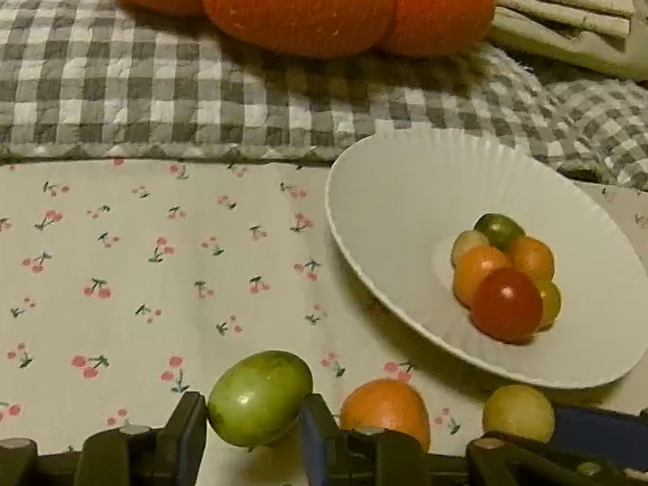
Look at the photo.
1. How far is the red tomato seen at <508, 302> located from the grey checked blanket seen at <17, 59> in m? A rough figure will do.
~0.34 m
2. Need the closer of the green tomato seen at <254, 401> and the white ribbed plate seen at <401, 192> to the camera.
the green tomato
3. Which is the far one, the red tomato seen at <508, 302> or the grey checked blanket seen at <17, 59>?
the grey checked blanket
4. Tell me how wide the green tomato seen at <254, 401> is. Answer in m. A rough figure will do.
~0.03 m
